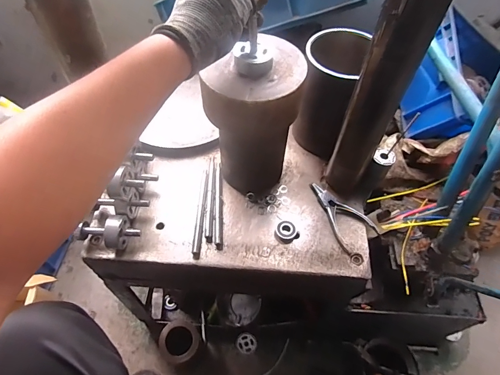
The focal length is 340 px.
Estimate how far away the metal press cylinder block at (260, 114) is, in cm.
54.6
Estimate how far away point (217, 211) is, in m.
0.578
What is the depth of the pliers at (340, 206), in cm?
57.7
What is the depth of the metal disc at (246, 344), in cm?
87.3
